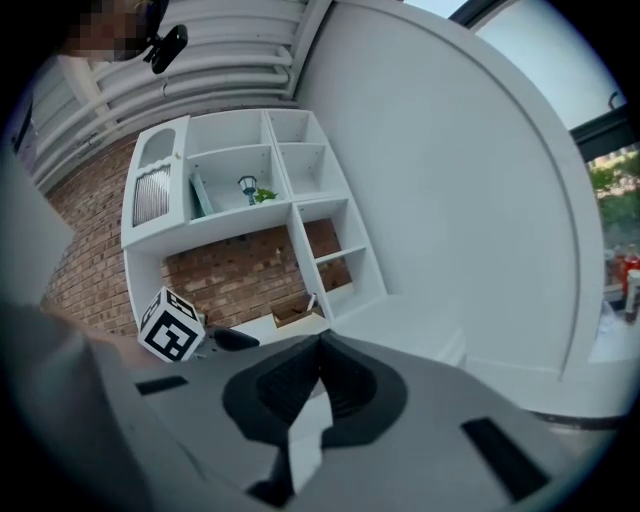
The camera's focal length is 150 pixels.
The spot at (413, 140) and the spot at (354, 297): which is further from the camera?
the spot at (354, 297)
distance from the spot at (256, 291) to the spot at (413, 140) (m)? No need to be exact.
~0.99 meters
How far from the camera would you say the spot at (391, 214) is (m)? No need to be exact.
~0.62 meters
